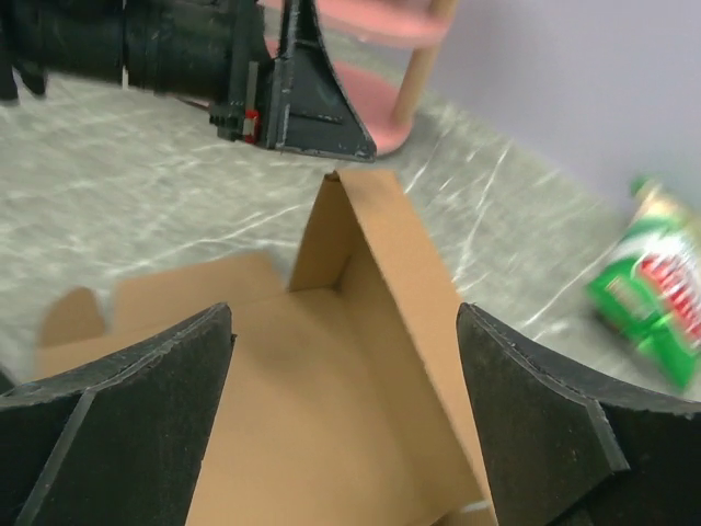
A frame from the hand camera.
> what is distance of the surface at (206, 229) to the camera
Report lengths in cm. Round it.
~51 cm
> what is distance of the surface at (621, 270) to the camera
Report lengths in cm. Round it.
~49 cm
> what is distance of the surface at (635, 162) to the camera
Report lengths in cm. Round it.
~63 cm
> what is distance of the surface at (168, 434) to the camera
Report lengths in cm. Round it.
~10 cm
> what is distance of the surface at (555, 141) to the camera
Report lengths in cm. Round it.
~69 cm
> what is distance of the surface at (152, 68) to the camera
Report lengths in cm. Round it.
~24 cm
